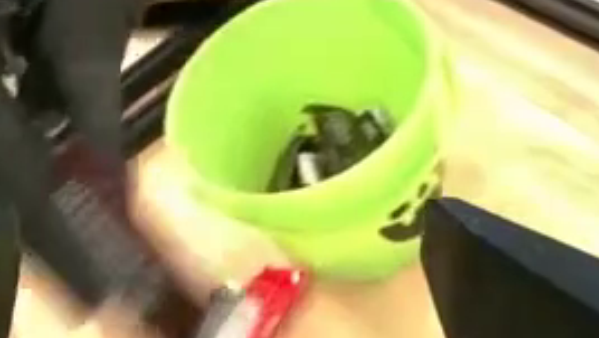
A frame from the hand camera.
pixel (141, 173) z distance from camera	554 millimeters
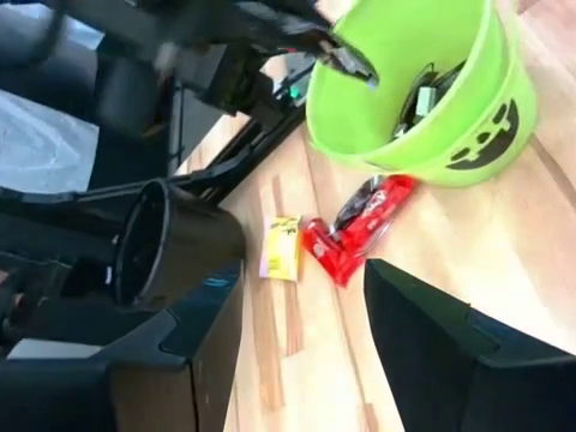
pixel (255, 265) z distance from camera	525 millimeters
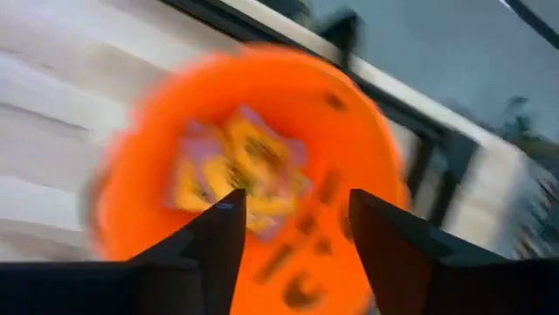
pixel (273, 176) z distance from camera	266 millimeters
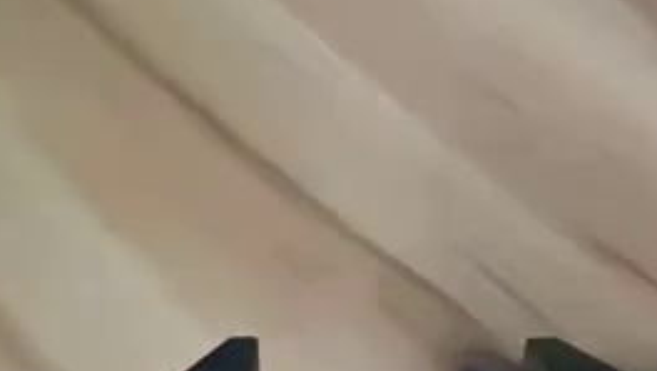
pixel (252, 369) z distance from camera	96 millimeters
